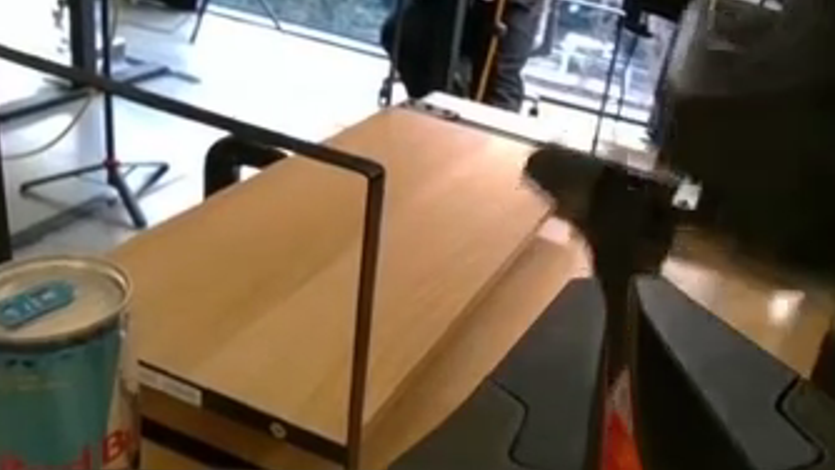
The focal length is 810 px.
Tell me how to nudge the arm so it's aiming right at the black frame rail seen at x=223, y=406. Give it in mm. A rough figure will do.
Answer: left 154, down 174
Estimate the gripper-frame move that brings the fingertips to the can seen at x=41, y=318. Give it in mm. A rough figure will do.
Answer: left 172, down 80, forward 132
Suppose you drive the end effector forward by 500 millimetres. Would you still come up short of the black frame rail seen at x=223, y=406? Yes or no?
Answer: no
